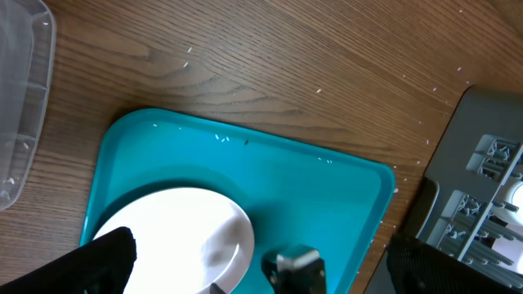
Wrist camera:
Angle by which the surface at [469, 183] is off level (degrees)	87
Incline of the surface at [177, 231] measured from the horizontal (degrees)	0
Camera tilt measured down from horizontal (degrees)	61
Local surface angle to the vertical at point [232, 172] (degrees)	89
